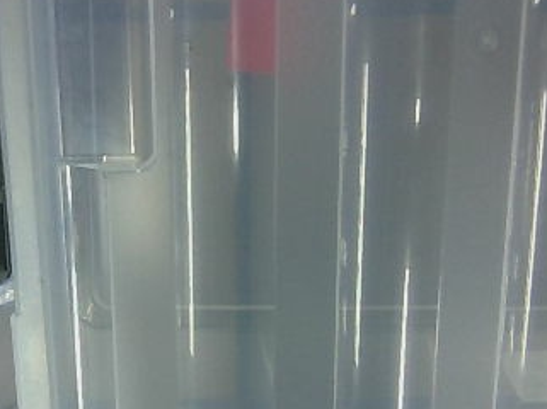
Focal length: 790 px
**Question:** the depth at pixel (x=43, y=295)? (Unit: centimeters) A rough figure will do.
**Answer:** About 29 centimeters.

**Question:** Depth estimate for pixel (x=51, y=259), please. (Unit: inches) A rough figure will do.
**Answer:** About 11 inches.

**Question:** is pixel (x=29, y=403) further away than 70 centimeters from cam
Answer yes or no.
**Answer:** No.

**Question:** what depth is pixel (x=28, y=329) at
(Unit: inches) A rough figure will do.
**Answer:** About 11 inches.

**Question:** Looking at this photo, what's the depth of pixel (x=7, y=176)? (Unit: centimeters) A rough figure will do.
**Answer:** About 28 centimeters.

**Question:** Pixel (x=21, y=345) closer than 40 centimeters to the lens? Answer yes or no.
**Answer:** Yes.

